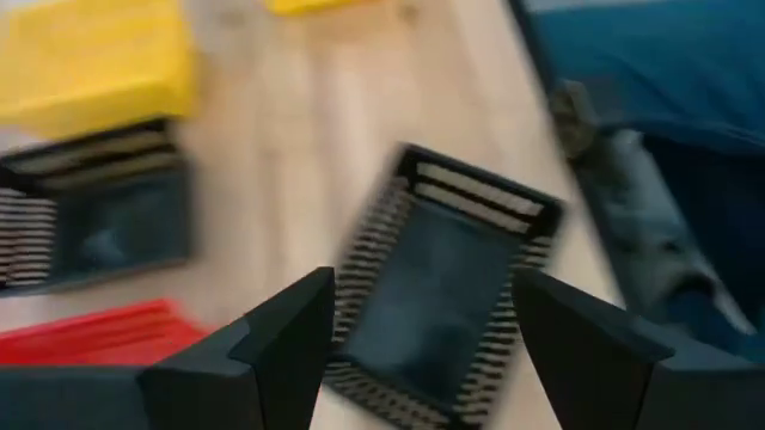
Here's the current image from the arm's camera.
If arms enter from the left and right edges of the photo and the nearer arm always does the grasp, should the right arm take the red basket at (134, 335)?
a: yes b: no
b
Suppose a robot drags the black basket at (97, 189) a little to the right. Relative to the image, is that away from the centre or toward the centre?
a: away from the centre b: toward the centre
b
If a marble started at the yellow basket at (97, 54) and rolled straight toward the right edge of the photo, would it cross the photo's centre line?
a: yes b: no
a
